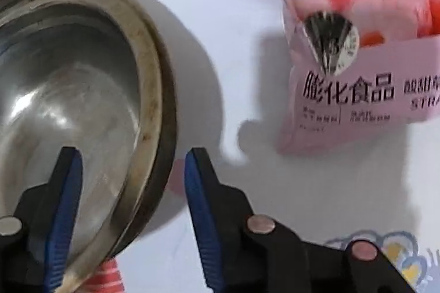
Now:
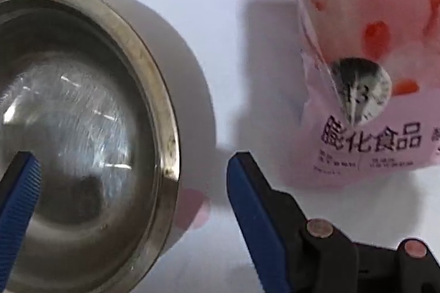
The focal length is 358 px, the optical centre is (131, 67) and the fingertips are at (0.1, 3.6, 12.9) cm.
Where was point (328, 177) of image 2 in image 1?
[312, 136]
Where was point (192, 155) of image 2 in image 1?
[189, 127]
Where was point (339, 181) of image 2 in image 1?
[323, 141]
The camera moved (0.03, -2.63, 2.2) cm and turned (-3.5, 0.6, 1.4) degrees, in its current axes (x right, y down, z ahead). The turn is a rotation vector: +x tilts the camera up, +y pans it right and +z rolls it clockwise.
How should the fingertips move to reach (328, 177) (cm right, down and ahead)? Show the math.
In image 1: (312, 136)
Lens distortion: too large to triangulate
Depth by eye: about 13.3 cm
Right of the camera: about 8.6 cm
Down from the camera: about 4.8 cm
From the fingertips = (right, down, depth) - fingertips = (8.6, 4.8, 13.3) - (0.1, 3.6, 12.9) = (8.5, 1.2, 0.4) cm
Between the fingers? no
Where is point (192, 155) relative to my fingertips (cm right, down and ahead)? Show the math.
In image 1: (189, 127)
Lens distortion: small
With the camera's turn undone = (189, 127) rotated by (3.5, -0.6, -1.4) degrees = (186, 103)
Parallax in y = 103 - 155 = -52 px
Pixels from centre = 103 - 67 = 36 px
Depth = (focal length * move down - pixels from centre * move ahead) / parallax = (358 * (-2.63) - 36 * 2.2) / (-52) = (-941.54 - 79.2) / (-52) = -1020.74 / (-52) = 19.6 cm
Right of the camera: about 3.5 cm
Down from the camera: about 4.9 cm
From the fingertips = (right, down, depth) - fingertips = (3.5, 4.9, 19.6) - (0.1, 3.6, 12.9) = (3.4, 1.3, 6.7) cm
Between the fingers? no
